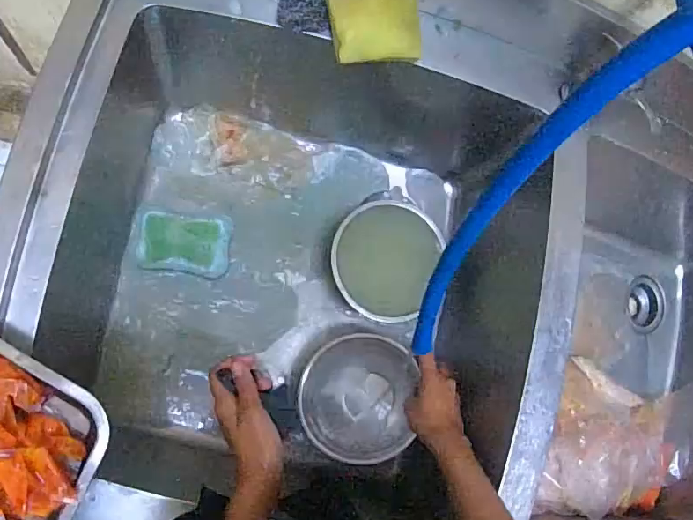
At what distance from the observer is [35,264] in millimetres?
459

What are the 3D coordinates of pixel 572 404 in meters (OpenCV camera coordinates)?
(0.373, 0.224, 0.802)

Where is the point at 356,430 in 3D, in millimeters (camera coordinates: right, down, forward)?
(20, 249, 771)

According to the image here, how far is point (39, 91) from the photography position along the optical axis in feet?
1.541

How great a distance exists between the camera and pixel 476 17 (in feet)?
1.996

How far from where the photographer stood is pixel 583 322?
0.925 meters

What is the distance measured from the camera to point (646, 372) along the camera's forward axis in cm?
95.1

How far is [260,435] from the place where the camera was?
472 millimetres

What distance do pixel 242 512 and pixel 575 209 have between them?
1.586 feet

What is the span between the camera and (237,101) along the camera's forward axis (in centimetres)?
77.5

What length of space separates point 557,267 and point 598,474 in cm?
44.2

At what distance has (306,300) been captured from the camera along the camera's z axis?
32.48 inches

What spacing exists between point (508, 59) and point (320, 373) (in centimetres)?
51.3

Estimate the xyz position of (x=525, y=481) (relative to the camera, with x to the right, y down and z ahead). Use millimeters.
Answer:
(206, 238, 541)

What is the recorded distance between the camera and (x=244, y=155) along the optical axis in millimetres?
813
